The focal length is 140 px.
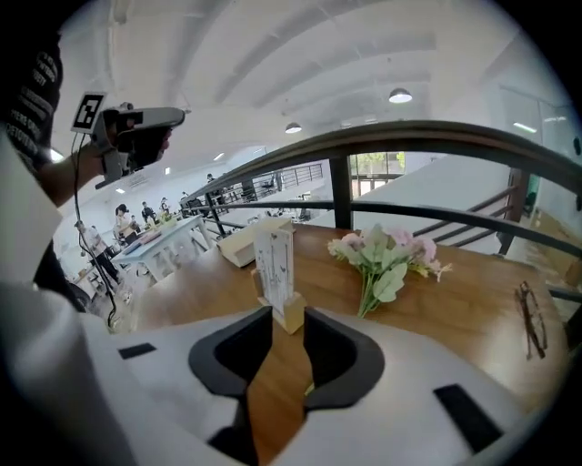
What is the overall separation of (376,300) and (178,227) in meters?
1.500

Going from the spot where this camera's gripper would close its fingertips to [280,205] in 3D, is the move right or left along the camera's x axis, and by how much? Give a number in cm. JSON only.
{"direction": "left", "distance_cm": 4.5}

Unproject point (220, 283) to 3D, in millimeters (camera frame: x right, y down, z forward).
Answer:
(-174, 112, 310)

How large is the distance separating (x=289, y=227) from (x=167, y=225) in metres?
1.475

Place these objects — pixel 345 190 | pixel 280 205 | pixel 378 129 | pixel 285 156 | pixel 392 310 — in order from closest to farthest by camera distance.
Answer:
pixel 392 310
pixel 378 129
pixel 345 190
pixel 285 156
pixel 280 205

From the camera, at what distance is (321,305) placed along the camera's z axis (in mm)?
205

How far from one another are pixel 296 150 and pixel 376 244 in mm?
401

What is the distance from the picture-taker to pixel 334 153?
1.184ft

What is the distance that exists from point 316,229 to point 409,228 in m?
1.719

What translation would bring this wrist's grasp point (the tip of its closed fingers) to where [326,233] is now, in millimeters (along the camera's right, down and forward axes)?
(112, -67, 301)

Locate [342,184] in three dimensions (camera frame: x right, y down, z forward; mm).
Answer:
(160, -168, 400)

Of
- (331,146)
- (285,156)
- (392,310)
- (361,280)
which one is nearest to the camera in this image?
(392,310)

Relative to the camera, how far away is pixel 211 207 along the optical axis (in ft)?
4.371

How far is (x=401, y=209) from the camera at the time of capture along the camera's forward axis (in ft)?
1.056

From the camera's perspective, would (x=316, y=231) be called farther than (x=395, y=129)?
Yes

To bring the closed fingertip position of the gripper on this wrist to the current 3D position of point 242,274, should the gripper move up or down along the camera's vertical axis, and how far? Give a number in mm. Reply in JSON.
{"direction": "down", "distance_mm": 37}

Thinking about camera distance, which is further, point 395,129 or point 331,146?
point 331,146

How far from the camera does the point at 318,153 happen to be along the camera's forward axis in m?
0.389

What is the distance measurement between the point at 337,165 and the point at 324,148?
2.57 inches

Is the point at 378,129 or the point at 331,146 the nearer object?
the point at 378,129

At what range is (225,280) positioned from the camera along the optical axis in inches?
12.47

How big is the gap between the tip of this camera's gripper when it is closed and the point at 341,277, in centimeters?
17.2

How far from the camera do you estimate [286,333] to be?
176 millimetres

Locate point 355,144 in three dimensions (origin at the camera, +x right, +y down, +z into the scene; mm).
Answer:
(173, -254, 311)

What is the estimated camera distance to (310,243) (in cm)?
37.7

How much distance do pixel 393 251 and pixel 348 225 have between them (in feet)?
0.899

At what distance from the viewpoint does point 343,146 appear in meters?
0.332
